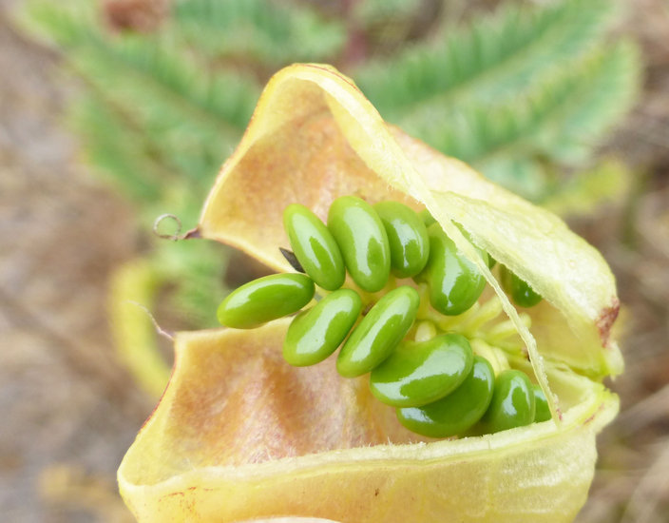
The depth of the cluster of green seeds is 1.6 inches.
As the crow flies, the glossy green seed @ column 422, row 371 to the cluster of green seeds @ column 394, row 316 is 0.1 inches.
The distance from the camera to the spot at column 568, row 431 is 1.6 inches.
